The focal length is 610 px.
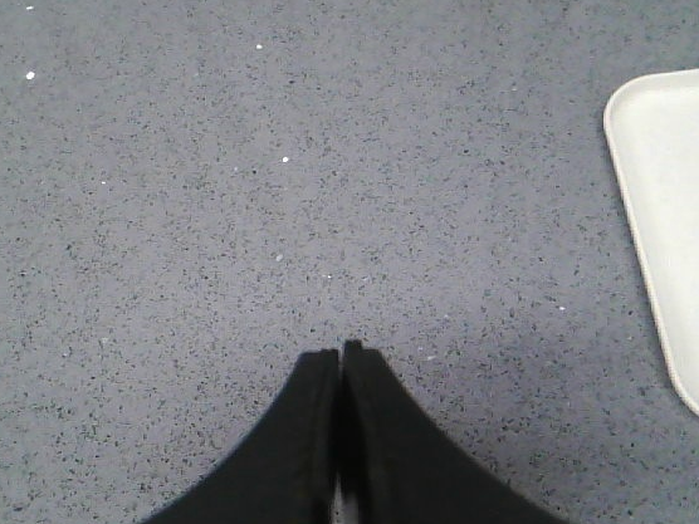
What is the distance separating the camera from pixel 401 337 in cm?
36.3

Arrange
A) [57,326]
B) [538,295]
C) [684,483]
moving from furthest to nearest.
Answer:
1. [57,326]
2. [538,295]
3. [684,483]

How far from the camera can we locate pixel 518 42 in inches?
17.19

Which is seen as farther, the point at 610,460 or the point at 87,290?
the point at 87,290

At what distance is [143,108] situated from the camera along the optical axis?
462 millimetres

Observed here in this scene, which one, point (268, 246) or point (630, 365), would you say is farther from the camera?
point (268, 246)

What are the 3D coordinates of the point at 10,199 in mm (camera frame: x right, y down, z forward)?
(-245, -46, 445)

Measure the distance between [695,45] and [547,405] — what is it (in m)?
0.26

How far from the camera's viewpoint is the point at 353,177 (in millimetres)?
411

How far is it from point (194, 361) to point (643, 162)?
0.983 feet

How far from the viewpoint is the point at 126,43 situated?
1.615 feet

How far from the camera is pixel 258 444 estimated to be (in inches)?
3.36

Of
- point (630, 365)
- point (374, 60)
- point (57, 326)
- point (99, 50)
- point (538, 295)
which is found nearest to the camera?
point (630, 365)

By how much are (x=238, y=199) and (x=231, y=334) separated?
0.10 meters

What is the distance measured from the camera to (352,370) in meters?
0.11

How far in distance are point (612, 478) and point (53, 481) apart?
30.6cm

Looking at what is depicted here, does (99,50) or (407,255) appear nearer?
(407,255)

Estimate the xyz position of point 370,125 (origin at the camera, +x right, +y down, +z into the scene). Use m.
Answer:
(0.014, -0.095, 0.427)

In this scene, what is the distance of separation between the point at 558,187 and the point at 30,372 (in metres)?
0.35

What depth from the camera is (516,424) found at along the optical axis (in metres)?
0.34

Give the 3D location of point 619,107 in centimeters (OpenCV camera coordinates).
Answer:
(17.1, -9.8, 39.5)

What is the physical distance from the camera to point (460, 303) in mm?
366

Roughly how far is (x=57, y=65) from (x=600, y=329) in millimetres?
447
